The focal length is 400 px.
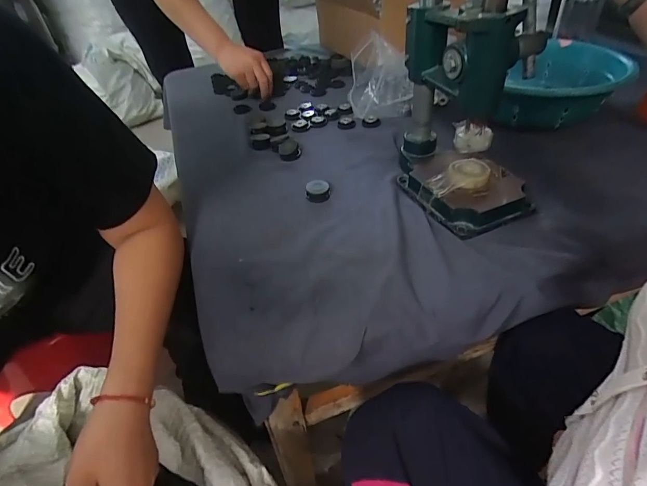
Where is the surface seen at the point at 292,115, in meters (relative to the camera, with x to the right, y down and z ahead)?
(-0.059, -0.245, 0.762)

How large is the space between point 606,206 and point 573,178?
0.347 ft

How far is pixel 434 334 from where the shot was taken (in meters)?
0.400

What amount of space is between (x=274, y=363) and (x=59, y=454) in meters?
0.258

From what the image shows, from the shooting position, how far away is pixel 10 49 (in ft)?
1.161

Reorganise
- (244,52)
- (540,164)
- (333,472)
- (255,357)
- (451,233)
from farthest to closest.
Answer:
(244,52)
(333,472)
(540,164)
(451,233)
(255,357)

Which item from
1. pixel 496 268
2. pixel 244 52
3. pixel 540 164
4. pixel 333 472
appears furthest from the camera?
pixel 244 52

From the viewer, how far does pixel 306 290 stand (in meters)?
0.428

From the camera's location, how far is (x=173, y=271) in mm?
434

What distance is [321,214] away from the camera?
20.44 inches

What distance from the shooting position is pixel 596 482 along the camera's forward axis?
0.756 feet

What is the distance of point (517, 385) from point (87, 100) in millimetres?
578

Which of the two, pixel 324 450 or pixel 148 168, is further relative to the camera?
pixel 324 450

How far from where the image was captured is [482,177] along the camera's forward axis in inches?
19.22

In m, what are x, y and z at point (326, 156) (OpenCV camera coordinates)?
(0.005, -0.137, 0.633)

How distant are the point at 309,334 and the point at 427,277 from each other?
0.146 metres

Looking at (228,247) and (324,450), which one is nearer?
(228,247)

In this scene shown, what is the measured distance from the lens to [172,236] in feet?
1.570

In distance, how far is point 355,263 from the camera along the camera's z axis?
1.497 ft

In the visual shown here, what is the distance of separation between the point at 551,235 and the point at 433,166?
0.170m

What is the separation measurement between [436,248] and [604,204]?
222 millimetres

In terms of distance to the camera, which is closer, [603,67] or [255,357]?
[255,357]

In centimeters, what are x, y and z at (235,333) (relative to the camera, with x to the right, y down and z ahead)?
(-8.6, 8.9, 38.8)
